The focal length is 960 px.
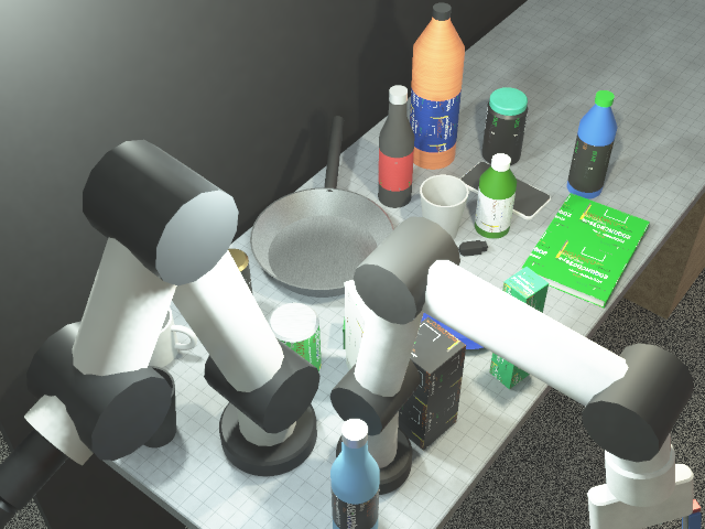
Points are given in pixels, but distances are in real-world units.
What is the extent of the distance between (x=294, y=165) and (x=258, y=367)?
863mm

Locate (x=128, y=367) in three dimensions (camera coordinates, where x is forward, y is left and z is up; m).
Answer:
(0.976, 0.229, -0.105)

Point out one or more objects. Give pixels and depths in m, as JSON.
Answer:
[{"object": "book", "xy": [586, 249], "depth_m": 1.599}, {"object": "plug", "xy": [473, 248], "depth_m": 1.600}, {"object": "bottle", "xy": [396, 152], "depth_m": 1.604}]

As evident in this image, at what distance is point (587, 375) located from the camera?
36.87 inches

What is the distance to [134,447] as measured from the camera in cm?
102.6

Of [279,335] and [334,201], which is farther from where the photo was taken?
[334,201]

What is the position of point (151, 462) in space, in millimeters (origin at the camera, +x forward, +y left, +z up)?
(1339, 281, -277)

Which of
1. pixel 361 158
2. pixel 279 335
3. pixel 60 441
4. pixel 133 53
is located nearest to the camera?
pixel 60 441

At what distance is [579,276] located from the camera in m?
1.558

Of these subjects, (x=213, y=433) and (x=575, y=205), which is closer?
(x=213, y=433)

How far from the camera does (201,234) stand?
92.1 centimetres

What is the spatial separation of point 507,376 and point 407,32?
0.965 m

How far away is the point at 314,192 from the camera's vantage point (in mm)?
1665

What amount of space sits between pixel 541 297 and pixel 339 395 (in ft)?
1.050

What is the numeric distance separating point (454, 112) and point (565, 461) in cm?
112.6

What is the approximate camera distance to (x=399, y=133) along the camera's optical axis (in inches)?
62.40

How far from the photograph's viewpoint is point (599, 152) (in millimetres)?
1631

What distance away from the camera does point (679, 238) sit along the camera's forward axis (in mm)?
2547
